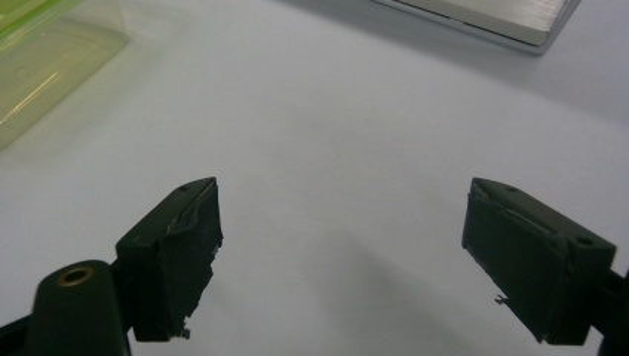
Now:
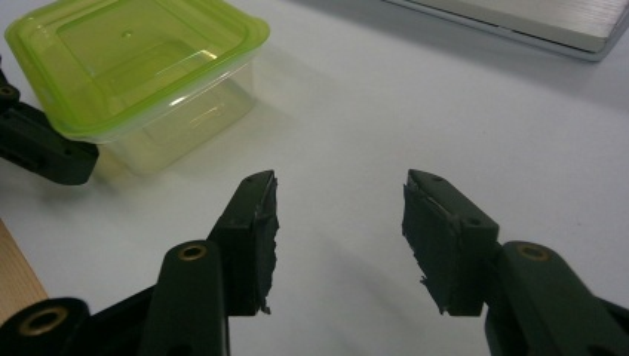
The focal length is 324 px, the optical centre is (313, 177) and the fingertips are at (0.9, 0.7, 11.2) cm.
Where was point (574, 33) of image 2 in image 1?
[521, 27]
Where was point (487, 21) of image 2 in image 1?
[438, 12]
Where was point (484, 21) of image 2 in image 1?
[435, 12]
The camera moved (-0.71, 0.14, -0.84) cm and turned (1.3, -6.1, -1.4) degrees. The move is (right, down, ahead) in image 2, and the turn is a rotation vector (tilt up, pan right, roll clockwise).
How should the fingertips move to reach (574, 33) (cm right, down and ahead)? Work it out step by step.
Same point in image 1: (521, 27)
Lens distortion: small
With the camera's turn undone = (521, 27) rotated by (-1.3, 6.1, 1.4) degrees = (575, 30)
Shift in y = 30 - 33 = -3 px, too small to triangulate
Depth ~ 20.3 cm
Right of the camera ~ 16.5 cm
Down from the camera ~ -9.2 cm
Offset = (right, down, depth) - fingertips = (16.5, -9.2, 20.3) - (0.9, 0.7, 11.2) = (15.6, -9.9, 9.1) cm
If I closed now, would that point be between the fingertips? no
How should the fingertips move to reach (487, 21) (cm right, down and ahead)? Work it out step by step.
Same point in image 1: (438, 12)
Lens distortion: small
With the camera's turn undone = (438, 12) rotated by (-1.3, 6.1, 1.4) degrees = (482, 17)
Shift in x = 482 - 487 = -5 px, too small to triangulate
Depth ~ 22.8 cm
Right of the camera = (x - centre x) * depth / focal length = (487 - 313) * 22.8 / 324 = 12.2 cm
Down from the camera = (y - centre y) * depth / focal length = (21 - 177) * 22.8 / 324 = -11.0 cm
Offset = (right, down, depth) - fingertips = (12.2, -11.0, 22.8) - (0.9, 0.7, 11.2) = (11.3, -11.7, 11.6) cm
If I closed now, would that point be between the fingertips? no
